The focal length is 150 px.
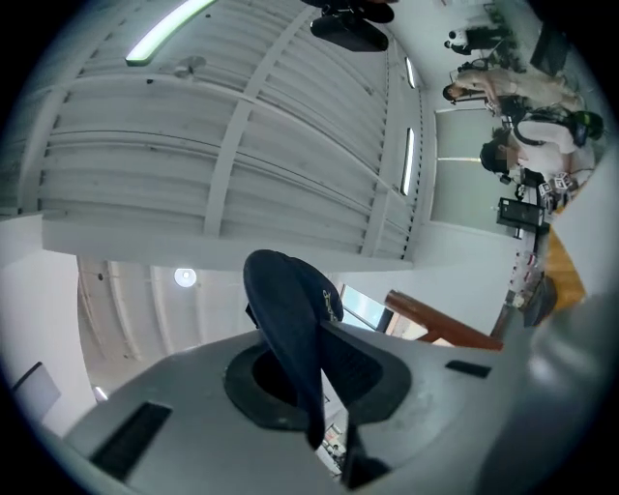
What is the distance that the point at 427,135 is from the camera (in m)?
2.683

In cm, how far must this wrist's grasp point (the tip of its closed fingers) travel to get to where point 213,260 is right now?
99.6

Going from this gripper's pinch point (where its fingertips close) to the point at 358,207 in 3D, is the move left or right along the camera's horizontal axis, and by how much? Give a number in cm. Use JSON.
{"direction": "right", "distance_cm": 62.4}

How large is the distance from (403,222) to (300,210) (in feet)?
8.792

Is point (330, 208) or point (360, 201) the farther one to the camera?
point (360, 201)

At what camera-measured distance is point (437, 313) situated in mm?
147

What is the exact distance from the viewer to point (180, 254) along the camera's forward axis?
2.372ft

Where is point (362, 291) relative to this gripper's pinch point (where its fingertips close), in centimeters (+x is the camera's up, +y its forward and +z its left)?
(-125.9, 420.3, -155.7)

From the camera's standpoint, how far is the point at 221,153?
0.771 metres

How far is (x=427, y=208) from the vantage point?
9.937 ft

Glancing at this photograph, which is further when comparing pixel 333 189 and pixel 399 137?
pixel 399 137

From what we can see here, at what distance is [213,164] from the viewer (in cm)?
89.7

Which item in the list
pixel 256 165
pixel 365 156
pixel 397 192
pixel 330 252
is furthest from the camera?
pixel 397 192

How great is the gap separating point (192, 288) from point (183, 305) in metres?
0.714

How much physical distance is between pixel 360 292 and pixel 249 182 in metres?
4.315

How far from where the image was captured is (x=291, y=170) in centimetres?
124.6

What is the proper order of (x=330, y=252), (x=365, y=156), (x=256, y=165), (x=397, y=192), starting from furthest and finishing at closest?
1. (x=397, y=192)
2. (x=365, y=156)
3. (x=330, y=252)
4. (x=256, y=165)

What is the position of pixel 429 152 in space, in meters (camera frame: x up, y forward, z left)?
(2.539, 2.755, -3.074)

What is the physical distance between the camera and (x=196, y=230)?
0.885m

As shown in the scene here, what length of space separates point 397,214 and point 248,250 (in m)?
2.810

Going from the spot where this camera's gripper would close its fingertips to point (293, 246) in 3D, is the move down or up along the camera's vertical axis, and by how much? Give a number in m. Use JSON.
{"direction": "up", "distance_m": 0.082}

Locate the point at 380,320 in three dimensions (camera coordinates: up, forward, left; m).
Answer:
(-2.182, 3.975, -2.103)

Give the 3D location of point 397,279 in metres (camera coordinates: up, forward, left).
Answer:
(-0.818, 3.548, -2.280)

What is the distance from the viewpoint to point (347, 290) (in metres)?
5.121

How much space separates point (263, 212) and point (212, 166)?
0.557m

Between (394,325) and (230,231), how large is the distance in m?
4.705
